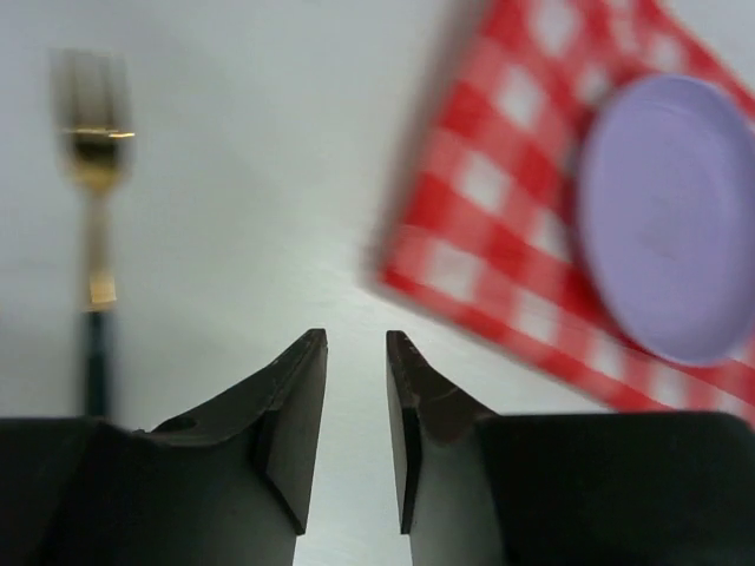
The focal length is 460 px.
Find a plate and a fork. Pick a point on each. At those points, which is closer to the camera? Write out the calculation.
Plate: at (667, 168), depth ≈ 33.1 cm
Fork: at (87, 81), depth ≈ 20.6 cm
Comparison: 20.6 < 33.1
Closer: fork
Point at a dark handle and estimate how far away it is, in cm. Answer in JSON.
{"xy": [98, 341], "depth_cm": 20.1}
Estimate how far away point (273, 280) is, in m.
0.23
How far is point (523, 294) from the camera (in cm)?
26.8
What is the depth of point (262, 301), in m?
0.23
